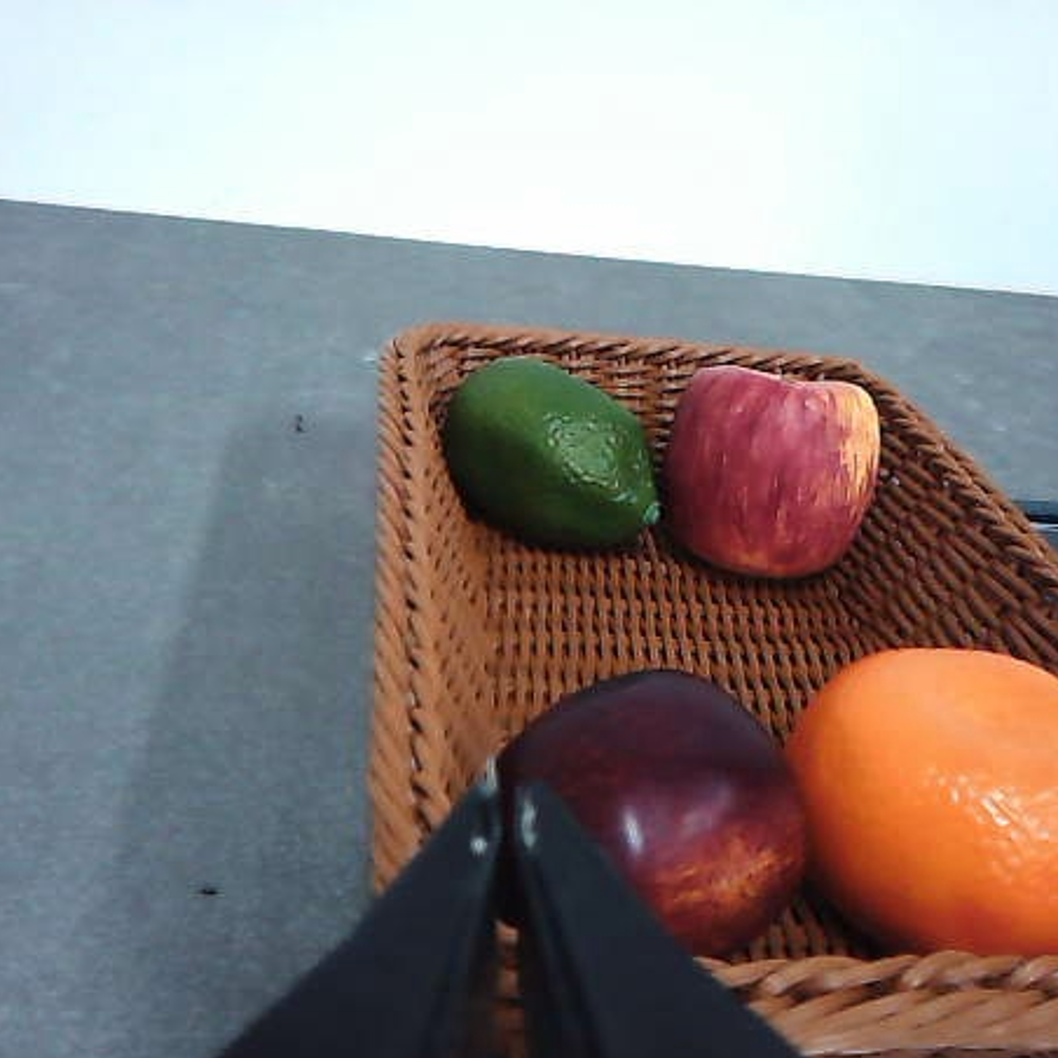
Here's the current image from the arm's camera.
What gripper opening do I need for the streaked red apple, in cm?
~6.8 centimetres
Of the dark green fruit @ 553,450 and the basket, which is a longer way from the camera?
the dark green fruit
